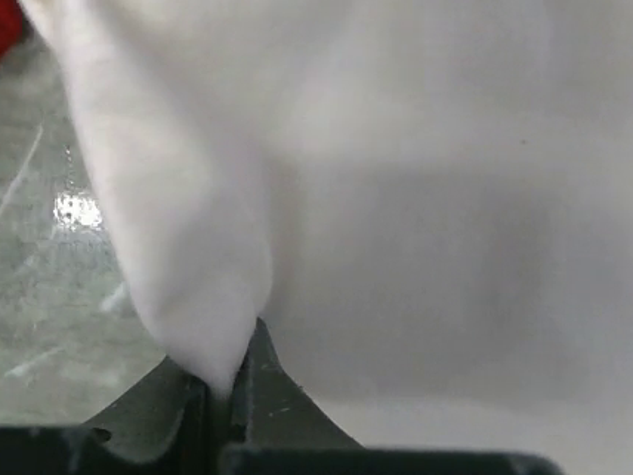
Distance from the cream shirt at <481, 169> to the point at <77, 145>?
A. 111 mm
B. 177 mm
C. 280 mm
A
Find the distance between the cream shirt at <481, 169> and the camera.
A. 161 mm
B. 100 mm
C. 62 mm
A
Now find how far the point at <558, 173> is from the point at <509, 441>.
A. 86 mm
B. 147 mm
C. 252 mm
A
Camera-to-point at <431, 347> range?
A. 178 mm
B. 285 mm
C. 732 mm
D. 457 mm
A
